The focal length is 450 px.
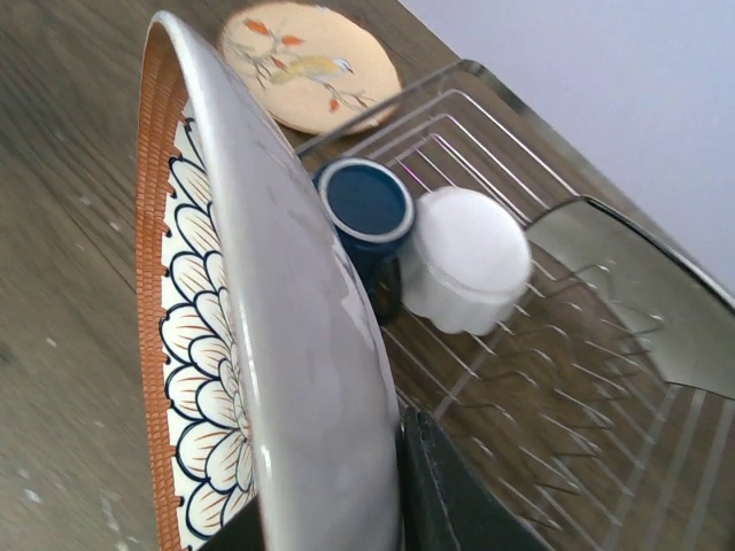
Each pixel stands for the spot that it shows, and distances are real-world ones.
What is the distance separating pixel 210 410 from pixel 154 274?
0.065 meters

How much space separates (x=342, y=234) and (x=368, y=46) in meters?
0.340

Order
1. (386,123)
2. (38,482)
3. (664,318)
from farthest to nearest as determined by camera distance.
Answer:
(386,123) → (664,318) → (38,482)

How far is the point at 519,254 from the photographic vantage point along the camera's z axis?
397 mm

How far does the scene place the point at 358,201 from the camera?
0.315m

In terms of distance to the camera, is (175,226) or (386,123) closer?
(175,226)

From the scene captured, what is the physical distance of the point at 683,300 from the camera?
0.305 metres

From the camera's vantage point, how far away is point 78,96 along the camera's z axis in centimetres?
40.7

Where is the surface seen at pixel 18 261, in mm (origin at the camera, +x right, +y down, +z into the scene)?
(-260, -11, 332)

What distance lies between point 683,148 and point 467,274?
1.137 feet

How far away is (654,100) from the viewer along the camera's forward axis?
1.644 ft

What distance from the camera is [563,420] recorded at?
0.422 meters

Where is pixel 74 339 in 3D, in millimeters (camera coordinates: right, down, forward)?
(-211, 46, 322)

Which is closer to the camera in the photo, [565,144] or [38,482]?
[38,482]

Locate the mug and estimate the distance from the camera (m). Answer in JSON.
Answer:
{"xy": [365, 201], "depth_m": 0.317}

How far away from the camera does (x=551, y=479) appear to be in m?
0.393

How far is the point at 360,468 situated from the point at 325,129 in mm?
436

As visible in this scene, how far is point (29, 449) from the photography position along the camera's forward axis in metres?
0.287

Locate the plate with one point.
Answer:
(230,287)
